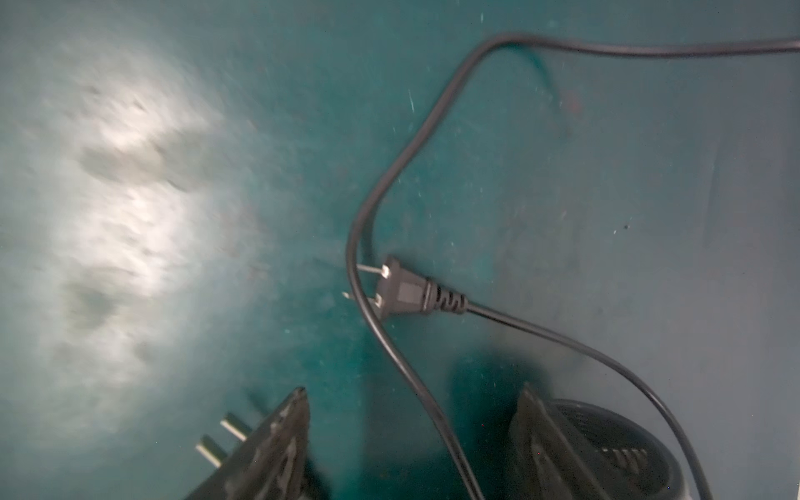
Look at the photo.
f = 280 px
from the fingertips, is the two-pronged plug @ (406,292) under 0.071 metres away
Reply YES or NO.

YES

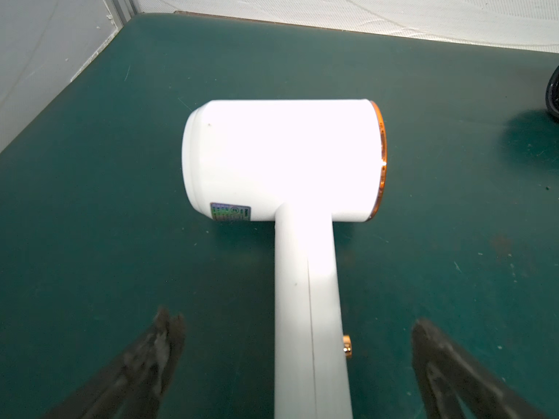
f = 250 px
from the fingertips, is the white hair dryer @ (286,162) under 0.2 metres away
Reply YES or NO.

YES

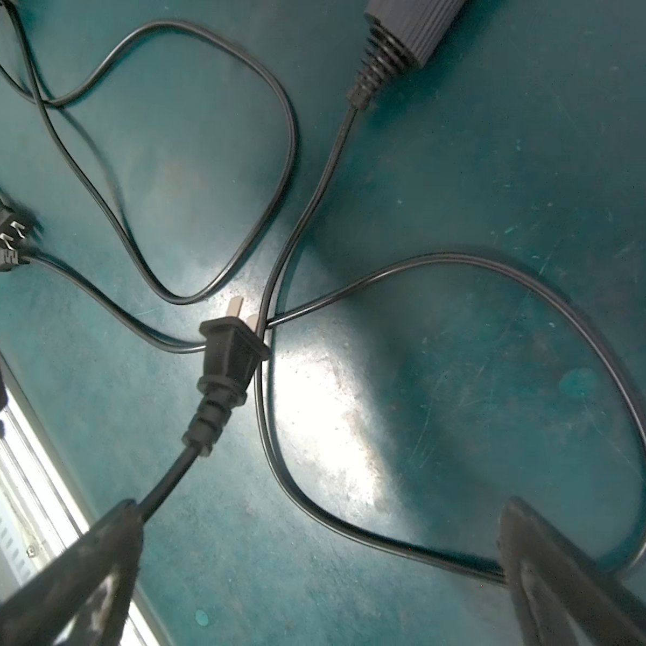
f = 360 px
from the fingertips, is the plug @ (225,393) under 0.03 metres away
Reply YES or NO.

NO

